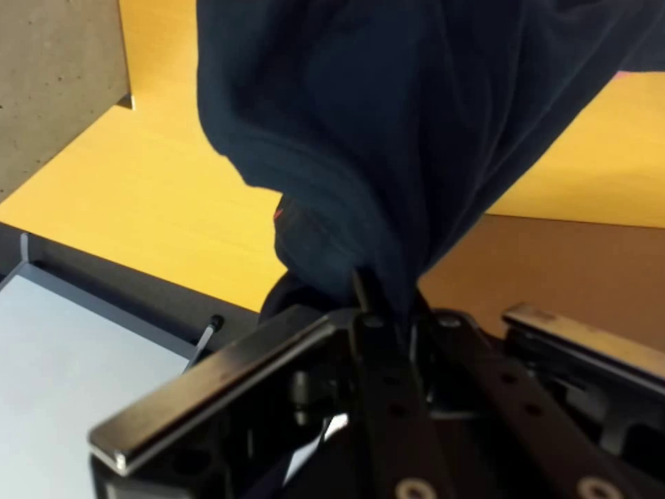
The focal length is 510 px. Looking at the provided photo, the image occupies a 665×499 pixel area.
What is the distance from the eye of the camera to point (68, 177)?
3.316 ft

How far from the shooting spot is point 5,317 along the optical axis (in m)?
2.186

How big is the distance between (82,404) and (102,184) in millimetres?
1484

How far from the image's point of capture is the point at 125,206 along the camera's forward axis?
102.6 cm

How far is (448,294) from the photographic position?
27.33 inches

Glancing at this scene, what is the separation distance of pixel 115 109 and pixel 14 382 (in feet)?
5.661

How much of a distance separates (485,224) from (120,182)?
683 millimetres

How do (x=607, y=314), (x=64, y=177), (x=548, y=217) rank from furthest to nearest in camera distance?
(x=64, y=177) → (x=548, y=217) → (x=607, y=314)

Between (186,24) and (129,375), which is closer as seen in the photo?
(186,24)

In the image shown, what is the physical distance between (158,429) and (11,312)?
2.563 meters

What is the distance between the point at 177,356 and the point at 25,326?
2.242 ft

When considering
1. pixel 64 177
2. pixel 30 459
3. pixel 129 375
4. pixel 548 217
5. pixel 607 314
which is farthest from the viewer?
pixel 129 375

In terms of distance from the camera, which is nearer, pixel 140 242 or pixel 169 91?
pixel 169 91

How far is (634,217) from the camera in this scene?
0.732m

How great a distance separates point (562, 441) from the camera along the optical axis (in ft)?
0.273

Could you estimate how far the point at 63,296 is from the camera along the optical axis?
2318mm

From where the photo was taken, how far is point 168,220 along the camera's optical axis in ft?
3.340

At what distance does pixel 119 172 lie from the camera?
37.93 inches

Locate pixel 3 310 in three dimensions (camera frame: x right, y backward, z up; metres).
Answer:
(-1.485, -2.202, -0.277)

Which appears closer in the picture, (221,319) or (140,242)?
(140,242)

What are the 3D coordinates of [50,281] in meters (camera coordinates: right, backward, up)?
(-1.332, -2.320, -0.149)

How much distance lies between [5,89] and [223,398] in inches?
24.42

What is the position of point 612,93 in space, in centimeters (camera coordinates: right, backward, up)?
(33.2, -63.3, 18.7)
